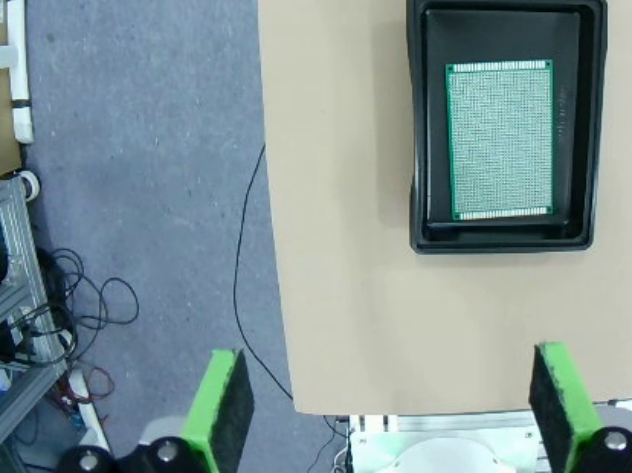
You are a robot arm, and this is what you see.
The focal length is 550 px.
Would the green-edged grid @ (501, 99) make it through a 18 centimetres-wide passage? yep
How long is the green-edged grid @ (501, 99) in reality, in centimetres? 11.9 centimetres
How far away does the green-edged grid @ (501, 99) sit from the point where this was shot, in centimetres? 39.7 centimetres
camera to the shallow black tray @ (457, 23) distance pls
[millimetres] 381 millimetres
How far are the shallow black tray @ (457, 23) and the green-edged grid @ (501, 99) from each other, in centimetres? 6.5 centimetres
